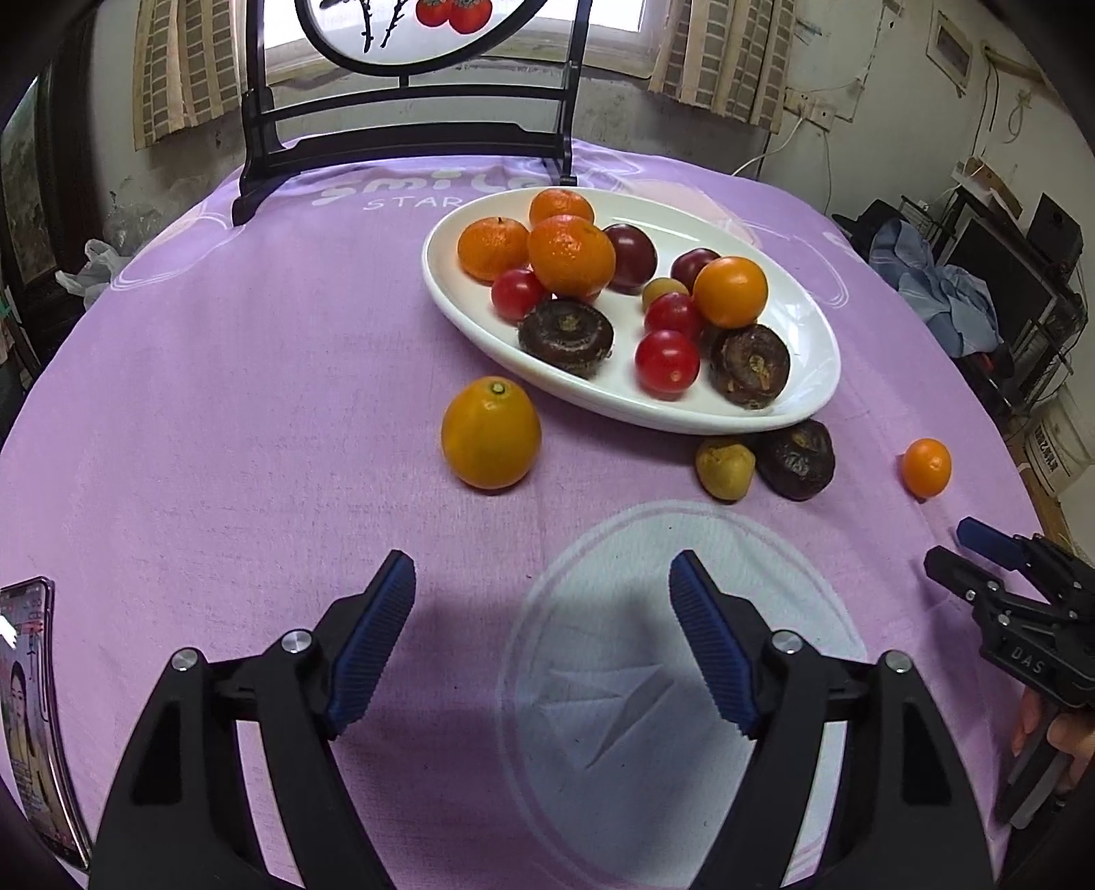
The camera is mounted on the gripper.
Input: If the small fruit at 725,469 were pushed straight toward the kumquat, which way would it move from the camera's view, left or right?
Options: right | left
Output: left
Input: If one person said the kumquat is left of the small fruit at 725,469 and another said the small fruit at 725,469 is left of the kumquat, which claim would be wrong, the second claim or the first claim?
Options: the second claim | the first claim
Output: the second claim
